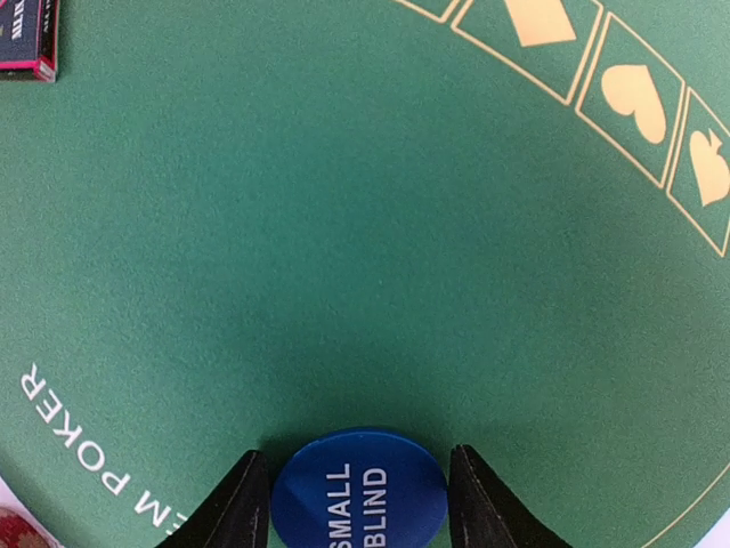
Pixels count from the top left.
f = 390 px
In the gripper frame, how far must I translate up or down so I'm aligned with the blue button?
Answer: down by 0.2 centimetres
